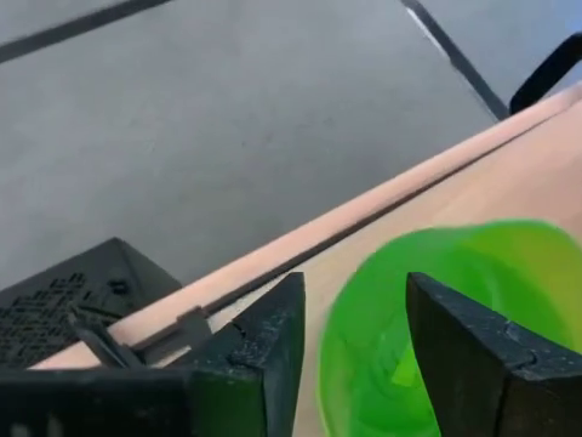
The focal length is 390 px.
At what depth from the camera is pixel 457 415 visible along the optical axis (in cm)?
7.4

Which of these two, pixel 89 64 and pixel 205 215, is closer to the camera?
pixel 205 215

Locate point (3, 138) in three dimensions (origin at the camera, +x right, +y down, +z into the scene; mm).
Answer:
(-921, -254, 1324)

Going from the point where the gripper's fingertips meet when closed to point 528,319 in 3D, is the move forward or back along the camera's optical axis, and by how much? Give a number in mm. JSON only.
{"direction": "forward", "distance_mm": 64}

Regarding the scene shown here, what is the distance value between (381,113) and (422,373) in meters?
1.367

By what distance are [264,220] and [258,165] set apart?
191 mm

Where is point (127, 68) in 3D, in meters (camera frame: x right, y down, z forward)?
(-0.574, -0.530, 1.434)

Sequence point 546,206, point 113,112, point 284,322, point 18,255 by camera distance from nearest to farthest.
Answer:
point 284,322, point 546,206, point 18,255, point 113,112

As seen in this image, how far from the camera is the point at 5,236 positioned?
3.937 feet

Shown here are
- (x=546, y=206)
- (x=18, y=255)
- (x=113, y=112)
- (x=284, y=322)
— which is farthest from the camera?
(x=113, y=112)

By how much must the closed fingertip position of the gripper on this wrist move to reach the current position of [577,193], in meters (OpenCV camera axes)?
(0.168, -0.036, 0.131)

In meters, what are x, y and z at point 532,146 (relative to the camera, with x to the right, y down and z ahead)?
(0.161, -0.048, 0.249)

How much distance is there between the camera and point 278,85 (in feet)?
4.617

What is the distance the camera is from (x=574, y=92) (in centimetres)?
27.6

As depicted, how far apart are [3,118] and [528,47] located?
192.0 centimetres

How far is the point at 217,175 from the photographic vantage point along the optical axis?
50.05 inches

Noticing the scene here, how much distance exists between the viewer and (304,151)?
51.39 inches

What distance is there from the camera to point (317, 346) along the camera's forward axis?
209 millimetres

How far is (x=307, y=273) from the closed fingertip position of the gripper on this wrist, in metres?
0.114

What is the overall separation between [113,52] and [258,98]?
56.3 cm

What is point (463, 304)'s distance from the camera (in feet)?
0.265

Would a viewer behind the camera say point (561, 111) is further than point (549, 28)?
No

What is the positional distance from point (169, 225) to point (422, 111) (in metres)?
0.941

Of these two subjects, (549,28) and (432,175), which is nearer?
(432,175)

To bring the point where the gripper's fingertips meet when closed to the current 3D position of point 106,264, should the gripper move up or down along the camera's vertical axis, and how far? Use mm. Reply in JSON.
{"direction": "down", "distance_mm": 52}

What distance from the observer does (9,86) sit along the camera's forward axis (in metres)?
1.404

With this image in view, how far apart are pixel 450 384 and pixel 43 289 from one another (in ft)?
2.260
